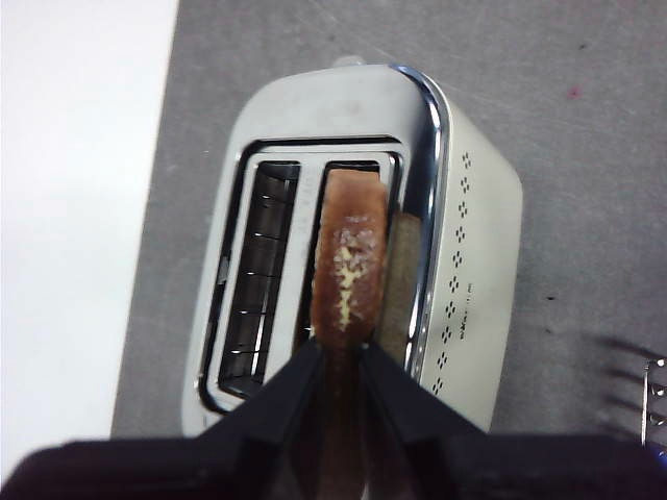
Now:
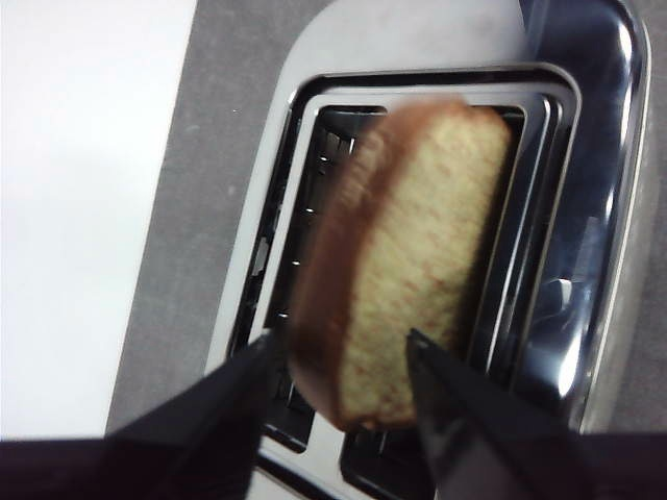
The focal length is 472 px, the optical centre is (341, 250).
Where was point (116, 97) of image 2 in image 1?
[104, 146]
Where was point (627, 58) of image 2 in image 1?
[436, 128]
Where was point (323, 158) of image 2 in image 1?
[265, 196]
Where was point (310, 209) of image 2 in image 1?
[258, 234]
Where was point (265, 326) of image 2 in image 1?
[228, 321]
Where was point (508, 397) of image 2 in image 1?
on the gripper
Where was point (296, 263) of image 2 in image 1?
[250, 273]
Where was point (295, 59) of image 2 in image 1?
[239, 127]
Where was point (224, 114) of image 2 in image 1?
[198, 154]
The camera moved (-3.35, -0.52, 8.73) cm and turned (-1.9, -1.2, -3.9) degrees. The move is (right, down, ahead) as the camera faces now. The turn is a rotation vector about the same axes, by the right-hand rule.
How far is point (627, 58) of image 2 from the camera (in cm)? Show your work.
In image 1: (436, 128)
Lens distortion: small
Corrected for the turn = (436, 128) rotated by (1.9, 1.2, 3.9) degrees = (456, 118)
Disparity in x = 456 - 627 = -171 px
Pixels from centre = 456 - 341 = 115 px
Depth = (focal length × move right - pixels from centre × move ahead) / disparity = (472 × (-3.35) - 115 × 8.73) / (-171) = (-1581.2 - 1003.95) / (-171) = -2585.15 / (-171) = 15.1 cm
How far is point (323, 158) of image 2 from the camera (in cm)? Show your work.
In image 1: (265, 196)
Lens distortion: small
Corrected for the turn = (265, 196) rotated by (1.9, 1.2, 3.9) degrees = (279, 176)
Disparity in x = 279 - 323 = -44 px
Pixels from centre = 279 - 341 = -62 px
Depth = (focal length × move right - pixels from centre × move ahead) / disparity = (472 × (-3.35) - (-62) × 8.73) / (-44) = (-1581.2 - (-541.26)) / (-44) = -1039.94 / (-44) = 23.6 cm
